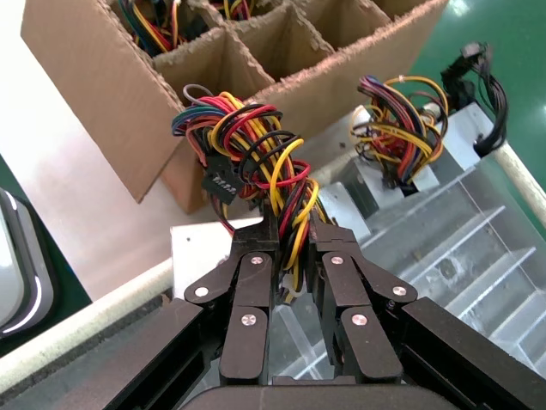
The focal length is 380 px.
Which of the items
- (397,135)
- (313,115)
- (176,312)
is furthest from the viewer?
(313,115)

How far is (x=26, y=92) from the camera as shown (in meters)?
0.57

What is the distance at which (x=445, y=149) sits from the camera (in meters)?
0.43

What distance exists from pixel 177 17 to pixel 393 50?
0.26m

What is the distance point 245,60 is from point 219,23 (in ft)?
0.19

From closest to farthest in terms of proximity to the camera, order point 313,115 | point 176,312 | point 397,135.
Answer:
point 176,312 → point 397,135 → point 313,115

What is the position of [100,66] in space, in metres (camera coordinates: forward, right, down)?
(0.359, -0.167, -0.134)

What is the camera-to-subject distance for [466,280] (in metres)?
0.55

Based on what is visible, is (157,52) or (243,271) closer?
(243,271)

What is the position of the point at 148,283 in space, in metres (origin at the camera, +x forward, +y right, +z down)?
(0.378, -0.127, 0.080)

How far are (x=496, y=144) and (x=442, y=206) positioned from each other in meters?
0.17

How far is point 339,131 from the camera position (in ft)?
2.21

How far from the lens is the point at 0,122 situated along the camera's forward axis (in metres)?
0.55

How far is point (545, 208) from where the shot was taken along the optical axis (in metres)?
0.53

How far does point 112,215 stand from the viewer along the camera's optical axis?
550mm

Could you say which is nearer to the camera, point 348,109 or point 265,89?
point 265,89

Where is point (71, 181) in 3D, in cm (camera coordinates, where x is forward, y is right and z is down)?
(55.0, -30.1, -3.4)

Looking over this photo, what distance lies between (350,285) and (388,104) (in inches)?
10.15

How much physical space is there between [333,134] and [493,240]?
308mm

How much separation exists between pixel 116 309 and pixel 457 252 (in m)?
0.48

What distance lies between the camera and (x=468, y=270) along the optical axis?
0.56 m

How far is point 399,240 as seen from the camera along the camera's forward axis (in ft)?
1.77
